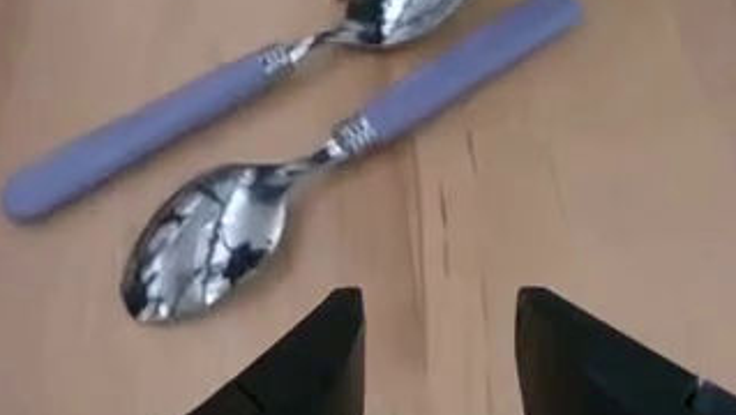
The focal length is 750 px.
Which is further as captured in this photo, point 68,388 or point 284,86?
point 284,86

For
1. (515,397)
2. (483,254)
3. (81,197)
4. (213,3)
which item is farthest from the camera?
(213,3)

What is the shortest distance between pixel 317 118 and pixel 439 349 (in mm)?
83

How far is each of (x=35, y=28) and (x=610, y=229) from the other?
8.08 inches

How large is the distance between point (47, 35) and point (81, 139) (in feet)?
0.19

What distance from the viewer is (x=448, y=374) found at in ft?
0.61

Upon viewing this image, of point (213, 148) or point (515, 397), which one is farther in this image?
point (213, 148)

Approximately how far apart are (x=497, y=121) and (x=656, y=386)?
0.16m

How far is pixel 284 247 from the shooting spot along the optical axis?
8.24 inches

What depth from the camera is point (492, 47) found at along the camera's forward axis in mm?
235

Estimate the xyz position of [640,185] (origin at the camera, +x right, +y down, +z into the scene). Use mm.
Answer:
(77, -6, 210)

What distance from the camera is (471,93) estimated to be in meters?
0.23

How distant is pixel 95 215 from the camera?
22.0cm

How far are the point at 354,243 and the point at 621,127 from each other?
87 millimetres

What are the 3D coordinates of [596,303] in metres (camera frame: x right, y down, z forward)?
(0.059, 0.025, 0.193)

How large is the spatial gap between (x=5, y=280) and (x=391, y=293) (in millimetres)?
108

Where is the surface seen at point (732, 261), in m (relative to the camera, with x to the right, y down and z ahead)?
(0.096, 0.014, 0.195)

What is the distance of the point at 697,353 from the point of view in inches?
7.21

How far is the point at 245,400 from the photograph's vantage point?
0.07 meters

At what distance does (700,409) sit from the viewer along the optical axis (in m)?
0.07

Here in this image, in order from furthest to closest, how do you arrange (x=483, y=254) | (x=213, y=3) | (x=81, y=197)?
(x=213, y=3)
(x=81, y=197)
(x=483, y=254)

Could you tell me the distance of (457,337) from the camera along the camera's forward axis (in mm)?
191
